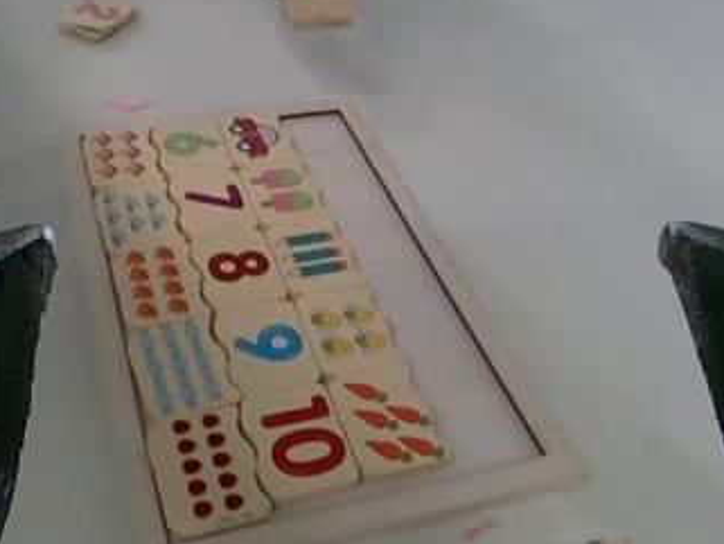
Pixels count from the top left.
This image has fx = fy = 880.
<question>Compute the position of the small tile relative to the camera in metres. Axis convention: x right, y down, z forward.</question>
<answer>0.006, 0.067, 0.257</answer>
